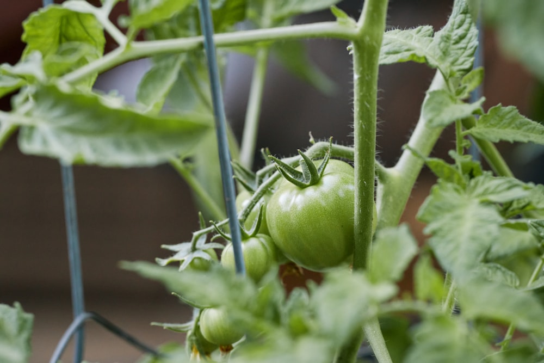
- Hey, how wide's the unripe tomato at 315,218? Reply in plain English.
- Just about 2.4 inches.
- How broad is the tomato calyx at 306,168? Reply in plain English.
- 1.0 inches, roughly.
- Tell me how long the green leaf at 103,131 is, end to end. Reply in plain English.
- About 3.1 inches.
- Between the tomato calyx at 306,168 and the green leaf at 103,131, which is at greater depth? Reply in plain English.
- Looks like the tomato calyx.
